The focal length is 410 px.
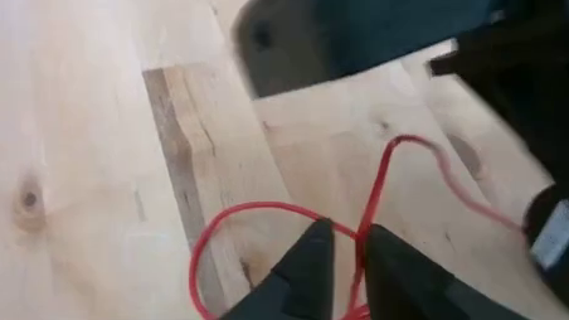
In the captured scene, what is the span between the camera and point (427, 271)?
0.074 m

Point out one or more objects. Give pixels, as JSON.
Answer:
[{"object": "red cord", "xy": [275, 204]}]

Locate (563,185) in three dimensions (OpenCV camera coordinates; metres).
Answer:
(0.089, 0.008, 0.122)

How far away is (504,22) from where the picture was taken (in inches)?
3.67

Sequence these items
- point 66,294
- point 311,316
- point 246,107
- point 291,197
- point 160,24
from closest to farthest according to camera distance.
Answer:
point 311,316, point 66,294, point 291,197, point 246,107, point 160,24

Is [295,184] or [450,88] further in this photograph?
[450,88]

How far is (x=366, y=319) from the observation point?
0.148 meters

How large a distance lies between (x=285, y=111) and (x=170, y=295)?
0.312 feet

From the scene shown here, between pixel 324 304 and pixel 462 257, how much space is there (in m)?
0.124

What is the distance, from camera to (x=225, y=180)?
172 mm

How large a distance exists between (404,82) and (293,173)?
0.085 metres

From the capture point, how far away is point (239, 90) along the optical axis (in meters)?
0.198

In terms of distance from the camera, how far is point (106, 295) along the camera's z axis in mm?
143

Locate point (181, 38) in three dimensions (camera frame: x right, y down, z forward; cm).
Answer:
(-5.2, -6.1, 21.1)

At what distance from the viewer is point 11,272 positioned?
0.144 meters

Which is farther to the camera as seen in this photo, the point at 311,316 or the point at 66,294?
the point at 66,294

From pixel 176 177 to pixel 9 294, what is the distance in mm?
68

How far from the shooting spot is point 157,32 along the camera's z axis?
0.693 feet
